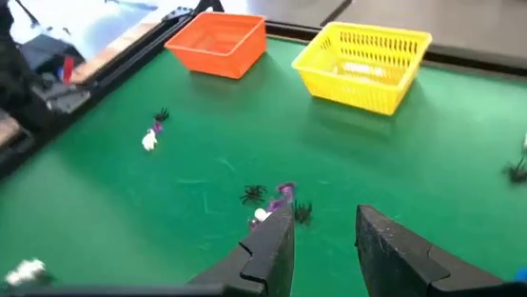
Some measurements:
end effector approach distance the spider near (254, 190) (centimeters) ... 24.7
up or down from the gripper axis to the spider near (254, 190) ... down
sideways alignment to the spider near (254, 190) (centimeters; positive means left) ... 7.0
